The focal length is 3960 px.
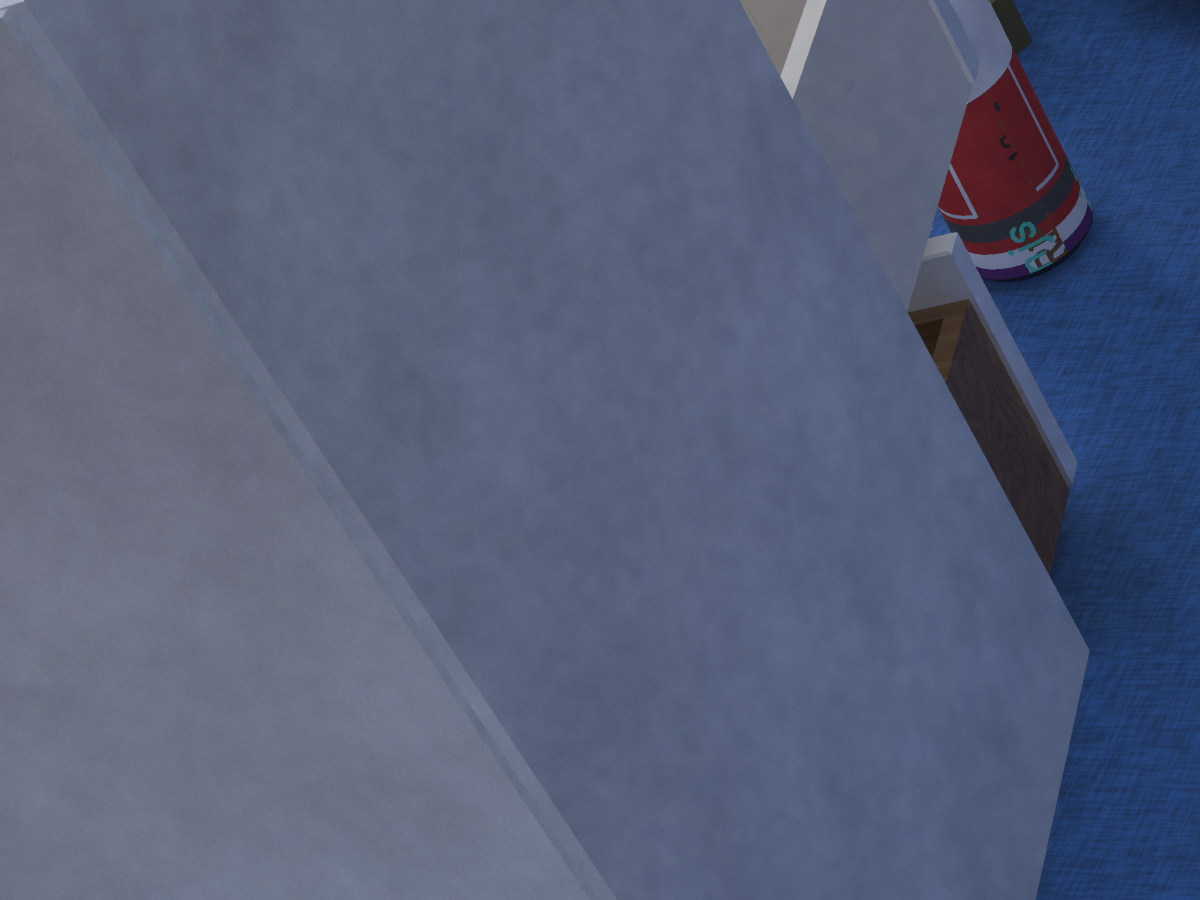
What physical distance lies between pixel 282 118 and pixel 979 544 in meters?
0.40

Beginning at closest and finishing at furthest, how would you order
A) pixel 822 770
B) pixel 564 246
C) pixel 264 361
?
1. pixel 264 361
2. pixel 564 246
3. pixel 822 770

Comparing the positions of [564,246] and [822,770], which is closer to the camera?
[564,246]

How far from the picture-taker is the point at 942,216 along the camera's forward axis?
1.60m

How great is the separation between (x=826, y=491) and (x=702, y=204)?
0.326ft

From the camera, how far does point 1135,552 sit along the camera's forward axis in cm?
138.2

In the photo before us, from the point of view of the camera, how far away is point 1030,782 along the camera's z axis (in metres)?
1.29

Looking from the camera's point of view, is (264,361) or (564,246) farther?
(564,246)

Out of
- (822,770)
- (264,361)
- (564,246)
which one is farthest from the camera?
(822,770)

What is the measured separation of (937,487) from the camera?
126.6 cm

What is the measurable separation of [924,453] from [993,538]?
0.172 ft

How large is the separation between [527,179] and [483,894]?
19.1 cm

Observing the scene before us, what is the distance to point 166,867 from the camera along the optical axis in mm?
1063

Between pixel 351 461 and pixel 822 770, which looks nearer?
pixel 351 461

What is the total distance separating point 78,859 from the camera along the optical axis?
1.07m

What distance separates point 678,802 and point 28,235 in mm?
261

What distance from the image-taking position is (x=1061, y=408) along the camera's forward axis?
4.810ft

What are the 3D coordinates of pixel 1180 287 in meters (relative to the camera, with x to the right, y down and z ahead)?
(0.218, -0.061, 1.489)

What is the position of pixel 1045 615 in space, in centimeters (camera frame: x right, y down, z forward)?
(14.9, 5.5, 132.5)

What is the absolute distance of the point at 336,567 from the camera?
96.8 cm

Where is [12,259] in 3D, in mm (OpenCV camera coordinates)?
(-137, -44, 924)

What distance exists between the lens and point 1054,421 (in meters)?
1.41

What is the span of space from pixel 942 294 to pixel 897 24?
0.308ft
